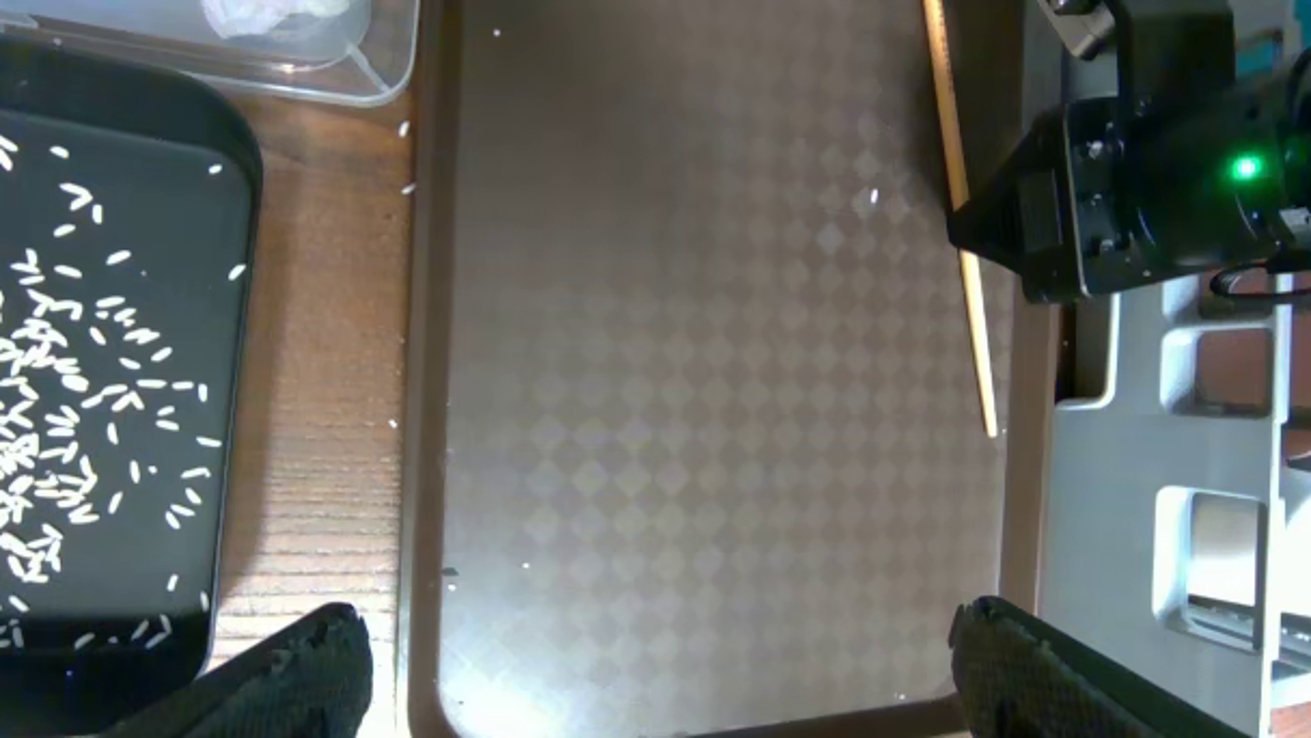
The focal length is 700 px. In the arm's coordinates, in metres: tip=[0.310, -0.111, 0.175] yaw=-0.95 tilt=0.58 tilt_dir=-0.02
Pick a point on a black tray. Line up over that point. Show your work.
Black tray: at (145, 130)
Spot straight below the gripper: (478, 476)
Error right in the image: about -0.106 m
Error up in the image: about 0.115 m
Image right, in the arm's axes = (cos(yaw), sin(yaw)) = (cos(-0.95), sin(-0.95)) = (0.582, -0.813)
Image up, in the arm's axes = (-sin(yaw), cos(yaw)) = (0.813, 0.582)
Move = error right * image right + error up * image up = -0.106 * (0.582, -0.813) + 0.115 * (0.813, 0.582) = (0.032, 0.153) m
Target = tip + move = (0.310, -0.111) + (0.032, 0.153) = (0.342, 0.042) m
Distance to move = sqrt(0.032^2 + 0.153^2) = 0.156 m
Lined up already (within 0.02 m)? 0.156 >= 0.02, so no
